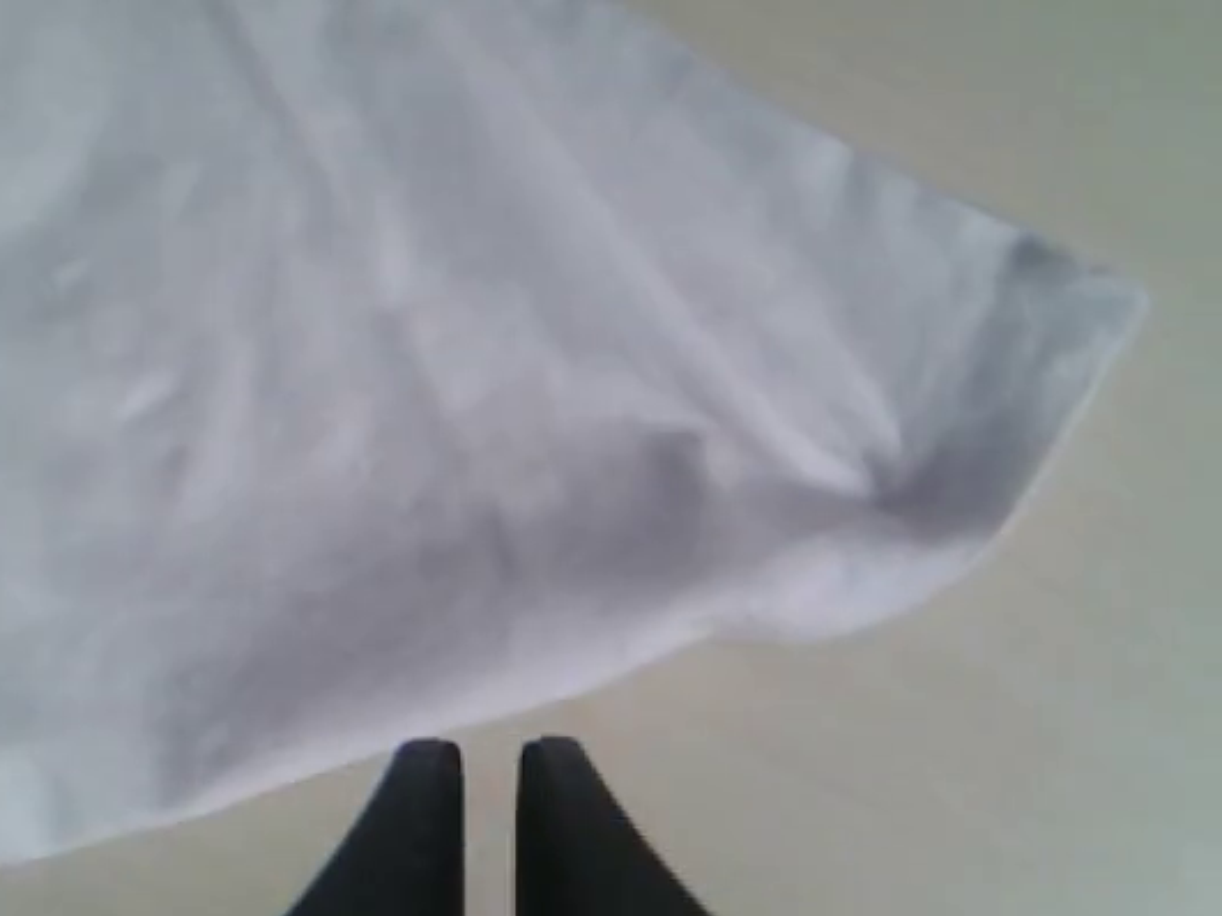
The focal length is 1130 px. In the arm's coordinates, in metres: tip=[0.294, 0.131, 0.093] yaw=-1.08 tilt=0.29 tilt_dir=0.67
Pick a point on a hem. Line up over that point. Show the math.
Hem: at (443, 693)
Going straight down, the gripper lands at: (509, 636)
Error right in the image ≈ -0.013 m
Error up in the image ≈ -0.012 m
Image right, in the arm's axes = (cos(yaw), sin(yaw)) = (cos(-1.08), sin(-1.08)) = (0.471, -0.882)
Image up, in the arm's axes = (-sin(yaw), cos(yaw)) = (0.882, 0.471)
Move = error right * image right + error up * image up = -0.013 * (0.471, -0.882) + (-0.012) * (0.882, 0.471) = (-0.017, 0.006) m
Target = tip + move = (0.294, 0.131) + (-0.017, 0.006) = (0.277, 0.137) m
Length of the move = sqrt((-0.017)^2 + 0.006^2) = 0.018 m
Lined up before the move (within 0.02 m)? 0.018 < 0.02, so yes
